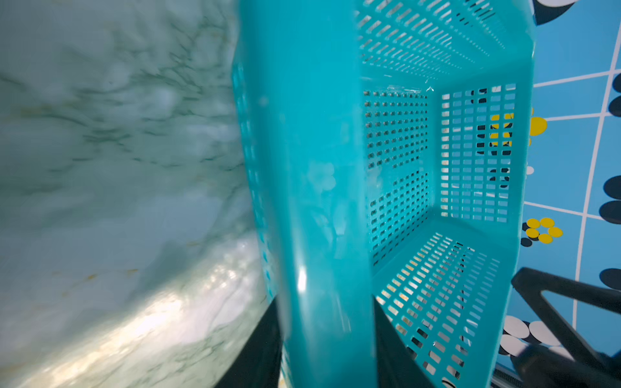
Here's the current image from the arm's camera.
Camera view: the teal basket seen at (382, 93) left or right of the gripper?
From what I can see, right.
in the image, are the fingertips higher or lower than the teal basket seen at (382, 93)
The fingertips are lower in the image.
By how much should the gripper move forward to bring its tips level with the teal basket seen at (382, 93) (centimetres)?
About 17.3 centimetres, forward only.
